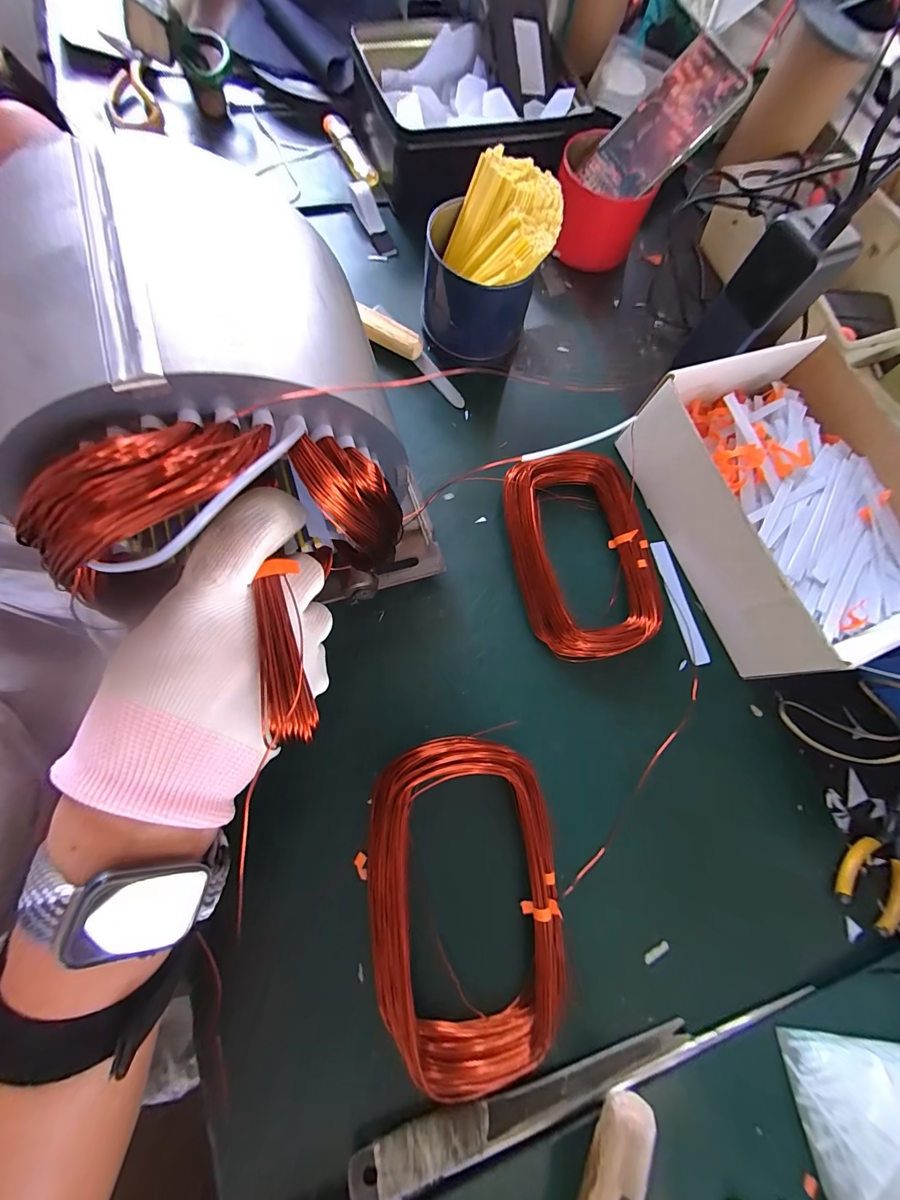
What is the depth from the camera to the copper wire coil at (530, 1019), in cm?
25.3
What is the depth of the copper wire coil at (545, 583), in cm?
32.3
